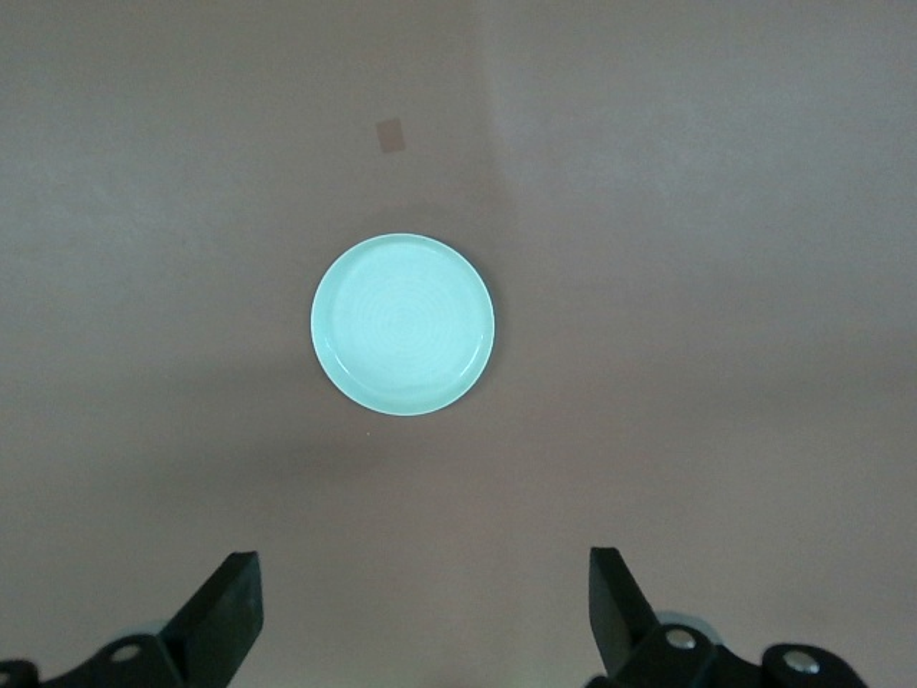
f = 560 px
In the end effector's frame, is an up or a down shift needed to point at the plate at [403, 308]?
up
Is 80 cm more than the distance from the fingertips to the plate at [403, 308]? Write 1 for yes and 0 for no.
1
